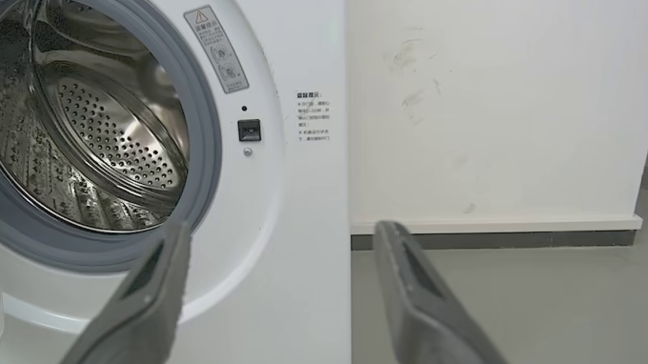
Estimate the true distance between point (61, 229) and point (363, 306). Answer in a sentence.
Between point (61, 229) and point (363, 306), the distance is 62.5 centimeters.

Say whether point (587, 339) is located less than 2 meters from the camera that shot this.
Yes

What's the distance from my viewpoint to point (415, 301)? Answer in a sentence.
The distance from the camera to point (415, 301) is 8.8 centimeters.

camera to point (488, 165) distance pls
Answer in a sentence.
In camera coordinates, point (488, 165) has a depth of 110.2 centimeters.

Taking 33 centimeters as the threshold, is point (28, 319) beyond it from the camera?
Yes

